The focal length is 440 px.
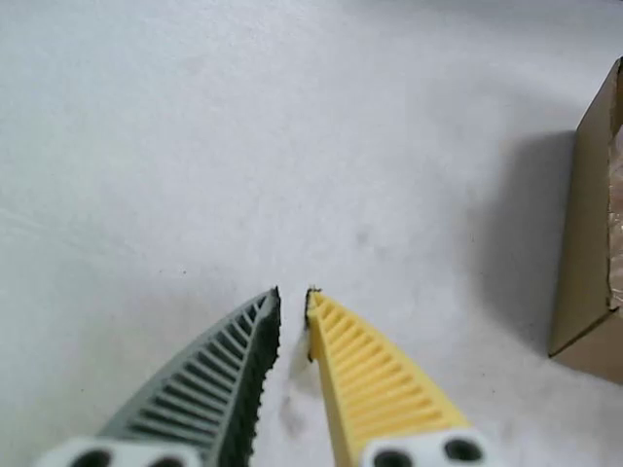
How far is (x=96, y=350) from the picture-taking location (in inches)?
7.85

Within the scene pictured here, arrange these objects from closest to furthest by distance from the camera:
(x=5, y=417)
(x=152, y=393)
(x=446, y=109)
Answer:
1. (x=152, y=393)
2. (x=5, y=417)
3. (x=446, y=109)

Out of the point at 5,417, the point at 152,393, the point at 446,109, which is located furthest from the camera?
the point at 446,109

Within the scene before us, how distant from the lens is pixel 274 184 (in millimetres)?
248

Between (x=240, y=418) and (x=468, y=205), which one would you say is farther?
(x=468, y=205)

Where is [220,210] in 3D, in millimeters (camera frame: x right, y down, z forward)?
(-50, -14, 240)

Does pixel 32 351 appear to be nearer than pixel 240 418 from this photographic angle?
No

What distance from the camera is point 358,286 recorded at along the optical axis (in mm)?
210

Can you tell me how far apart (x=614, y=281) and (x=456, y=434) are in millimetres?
115

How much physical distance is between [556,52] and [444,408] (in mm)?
297

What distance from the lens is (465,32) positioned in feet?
1.037

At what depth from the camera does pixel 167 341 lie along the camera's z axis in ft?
0.656

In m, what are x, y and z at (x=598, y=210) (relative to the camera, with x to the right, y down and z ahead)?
(0.122, -0.011, 0.188)

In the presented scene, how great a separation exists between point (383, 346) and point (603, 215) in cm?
13.1

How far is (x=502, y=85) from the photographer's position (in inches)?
11.13

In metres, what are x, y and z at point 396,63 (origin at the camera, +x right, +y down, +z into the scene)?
(0.058, -0.118, 0.301)

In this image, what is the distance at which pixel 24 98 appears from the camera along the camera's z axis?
0.302 m

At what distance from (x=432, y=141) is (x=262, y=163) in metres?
0.101

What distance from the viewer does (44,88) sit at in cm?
30.8

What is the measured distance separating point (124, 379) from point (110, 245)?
0.074 m

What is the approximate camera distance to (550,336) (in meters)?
0.192

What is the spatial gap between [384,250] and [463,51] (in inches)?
6.83
